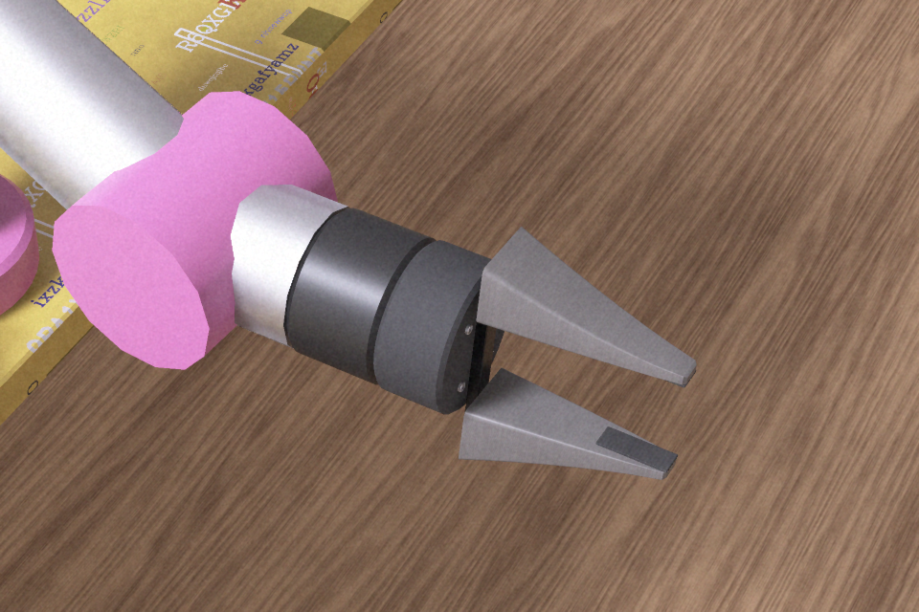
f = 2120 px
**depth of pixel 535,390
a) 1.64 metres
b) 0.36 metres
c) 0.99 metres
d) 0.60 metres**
c) 0.99 metres

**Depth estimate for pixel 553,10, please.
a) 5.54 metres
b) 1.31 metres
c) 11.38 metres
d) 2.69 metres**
d) 2.69 metres

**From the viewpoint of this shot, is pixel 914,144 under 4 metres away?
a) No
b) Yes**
b) Yes

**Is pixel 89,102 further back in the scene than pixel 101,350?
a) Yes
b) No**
b) No

